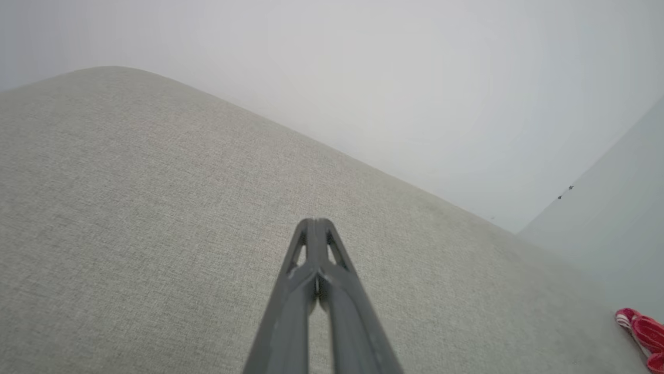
Report the depth value at pixel [23, 373]. 13.1 centimetres
Give me the depth of pixel [542, 66]. 61.2 centimetres
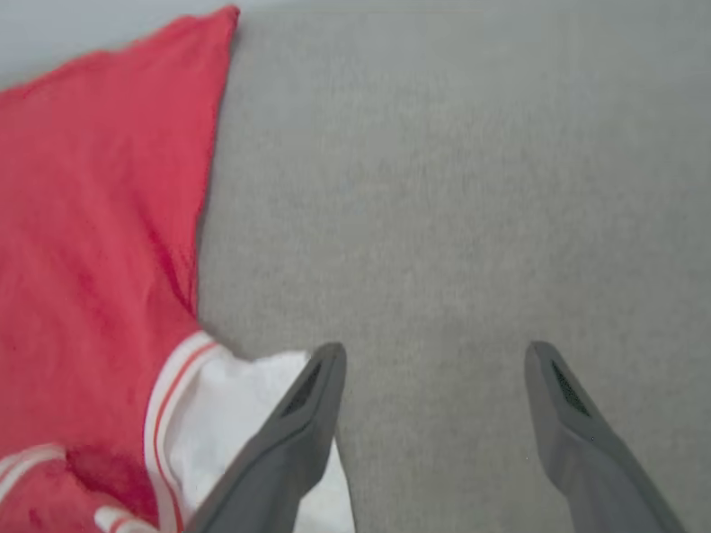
Report the depth value at pixel [202, 241]. 27.8 centimetres
Give me the depth of pixel [602, 288]. 19.7 centimetres
